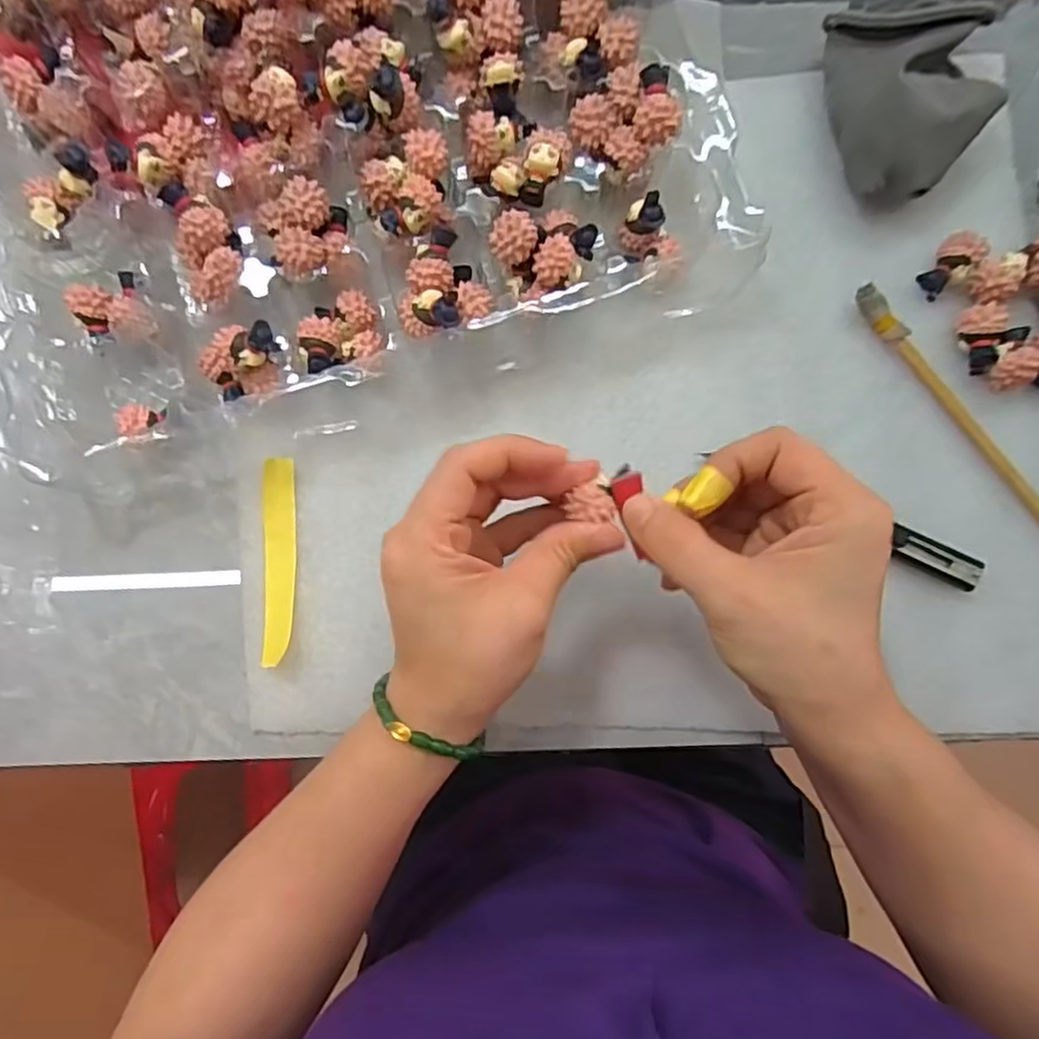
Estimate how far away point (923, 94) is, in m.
0.299
